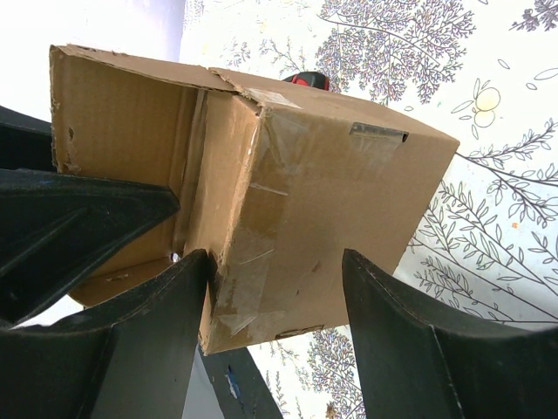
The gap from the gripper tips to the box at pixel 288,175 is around 0.050 m.
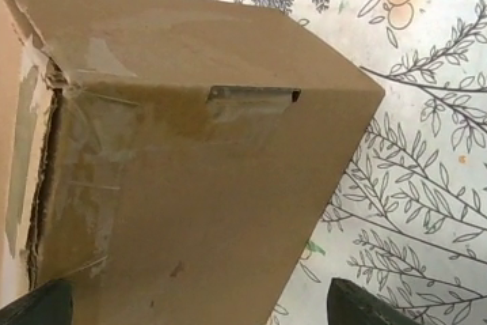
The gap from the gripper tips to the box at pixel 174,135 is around 0.045 m.
